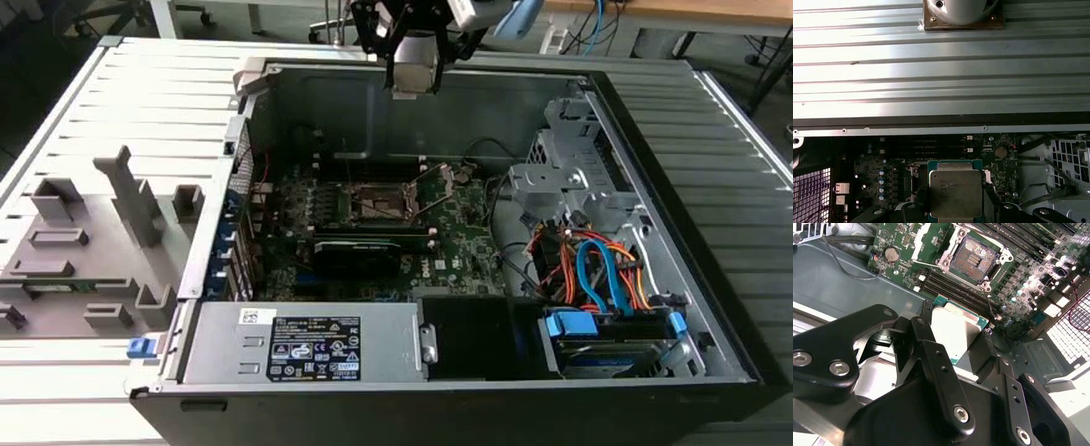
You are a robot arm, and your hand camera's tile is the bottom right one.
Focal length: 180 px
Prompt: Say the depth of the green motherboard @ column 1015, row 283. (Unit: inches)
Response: 11.7 in

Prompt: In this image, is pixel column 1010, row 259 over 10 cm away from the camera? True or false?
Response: true

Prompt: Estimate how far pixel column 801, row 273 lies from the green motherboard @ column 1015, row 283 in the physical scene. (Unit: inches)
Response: 11.8 in

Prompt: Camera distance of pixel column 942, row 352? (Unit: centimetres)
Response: 9.2 cm

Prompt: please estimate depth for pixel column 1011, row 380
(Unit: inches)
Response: 4.0 in

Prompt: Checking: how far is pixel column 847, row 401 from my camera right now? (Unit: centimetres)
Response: 6.4 cm

